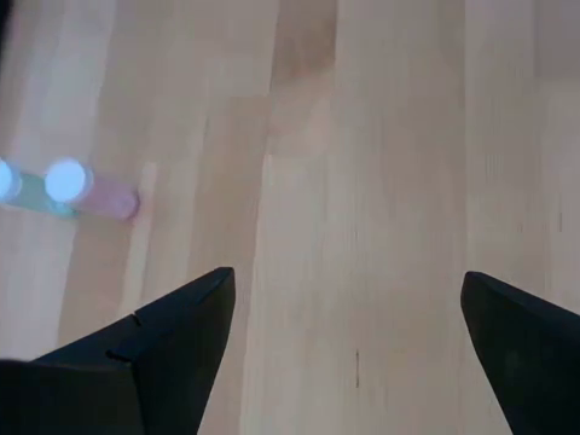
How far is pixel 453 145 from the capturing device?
0.857ft

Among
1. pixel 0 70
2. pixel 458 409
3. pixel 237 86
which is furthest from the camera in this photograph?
pixel 0 70

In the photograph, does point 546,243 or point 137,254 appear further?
point 137,254

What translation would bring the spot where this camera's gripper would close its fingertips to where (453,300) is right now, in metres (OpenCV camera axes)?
(0.087, 0.032, 0.133)

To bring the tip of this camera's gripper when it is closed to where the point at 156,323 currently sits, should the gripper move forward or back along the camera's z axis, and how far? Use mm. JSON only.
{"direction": "back", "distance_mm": 35}

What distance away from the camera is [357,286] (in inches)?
10.06

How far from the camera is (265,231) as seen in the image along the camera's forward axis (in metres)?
0.28

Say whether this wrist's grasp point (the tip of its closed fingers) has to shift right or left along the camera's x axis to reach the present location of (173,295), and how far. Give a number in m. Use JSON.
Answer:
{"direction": "left", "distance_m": 0.043}

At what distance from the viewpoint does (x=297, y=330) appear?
0.26 metres

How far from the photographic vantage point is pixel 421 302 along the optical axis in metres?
0.24

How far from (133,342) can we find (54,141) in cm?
31.6

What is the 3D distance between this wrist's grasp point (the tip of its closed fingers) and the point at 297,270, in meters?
0.16

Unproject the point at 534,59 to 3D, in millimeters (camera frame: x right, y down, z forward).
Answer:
(171, -110, 262)

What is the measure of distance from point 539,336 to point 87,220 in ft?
1.01

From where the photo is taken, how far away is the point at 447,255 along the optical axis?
248 mm

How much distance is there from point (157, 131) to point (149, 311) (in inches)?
10.07

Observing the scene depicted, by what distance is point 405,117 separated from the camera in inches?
10.69

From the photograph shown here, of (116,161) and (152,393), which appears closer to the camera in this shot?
(152,393)

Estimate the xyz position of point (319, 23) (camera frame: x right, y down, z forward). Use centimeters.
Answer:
(2.3, -14.9, 30.0)

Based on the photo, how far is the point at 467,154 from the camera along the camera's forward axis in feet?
0.85

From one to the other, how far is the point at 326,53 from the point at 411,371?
0.23m

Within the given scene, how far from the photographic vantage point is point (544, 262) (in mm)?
235

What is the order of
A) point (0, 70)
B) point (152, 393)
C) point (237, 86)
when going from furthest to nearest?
point (0, 70) → point (237, 86) → point (152, 393)

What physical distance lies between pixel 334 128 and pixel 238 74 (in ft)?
0.29

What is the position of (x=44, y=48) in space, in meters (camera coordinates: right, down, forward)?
(-0.210, -0.144, 0.347)

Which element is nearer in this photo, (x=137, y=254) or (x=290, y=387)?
(x=290, y=387)

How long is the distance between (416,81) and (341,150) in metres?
0.07
